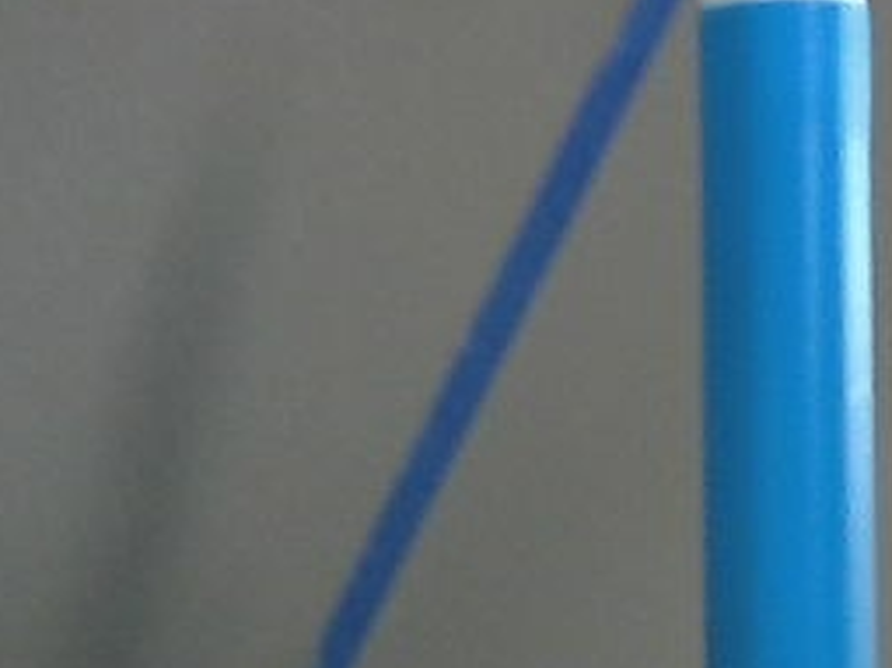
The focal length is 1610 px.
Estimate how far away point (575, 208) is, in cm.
30.8
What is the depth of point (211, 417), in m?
0.294
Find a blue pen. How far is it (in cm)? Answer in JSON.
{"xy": [781, 15], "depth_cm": 13.2}
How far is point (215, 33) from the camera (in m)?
0.265
